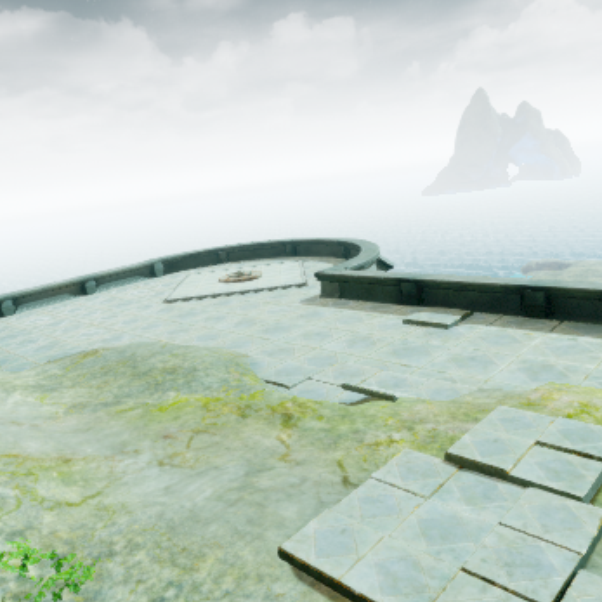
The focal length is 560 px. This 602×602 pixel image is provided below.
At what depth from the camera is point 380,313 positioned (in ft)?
55.2

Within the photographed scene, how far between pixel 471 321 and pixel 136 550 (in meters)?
10.9

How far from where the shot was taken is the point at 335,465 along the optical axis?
7758 mm

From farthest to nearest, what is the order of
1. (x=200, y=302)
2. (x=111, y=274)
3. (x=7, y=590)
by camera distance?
(x=111, y=274), (x=200, y=302), (x=7, y=590)

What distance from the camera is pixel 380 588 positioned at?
5.41m

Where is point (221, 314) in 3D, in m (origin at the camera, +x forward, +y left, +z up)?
(18.88, 2.75, -0.40)

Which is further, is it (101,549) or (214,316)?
(214,316)

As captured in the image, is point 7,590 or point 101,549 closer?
point 7,590

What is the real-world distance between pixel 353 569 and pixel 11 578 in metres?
3.47

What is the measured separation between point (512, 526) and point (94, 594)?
13.8 feet

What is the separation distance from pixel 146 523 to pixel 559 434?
520 centimetres

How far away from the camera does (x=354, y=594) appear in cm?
542

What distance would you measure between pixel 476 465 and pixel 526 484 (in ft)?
1.93

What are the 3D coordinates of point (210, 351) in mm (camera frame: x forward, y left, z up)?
(13552, 2215, -1156)

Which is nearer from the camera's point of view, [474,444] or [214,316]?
[474,444]

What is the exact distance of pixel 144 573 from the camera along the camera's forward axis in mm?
6046

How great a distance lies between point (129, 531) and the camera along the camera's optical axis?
6772 millimetres

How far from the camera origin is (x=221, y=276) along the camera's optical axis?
25424 millimetres

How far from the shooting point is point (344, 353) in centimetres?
1381

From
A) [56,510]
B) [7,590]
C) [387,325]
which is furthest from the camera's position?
[387,325]

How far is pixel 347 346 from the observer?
1427 centimetres

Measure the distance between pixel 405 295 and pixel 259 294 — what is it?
20.7 ft

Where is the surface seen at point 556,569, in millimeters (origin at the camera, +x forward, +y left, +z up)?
(5417, -2242, -2343)
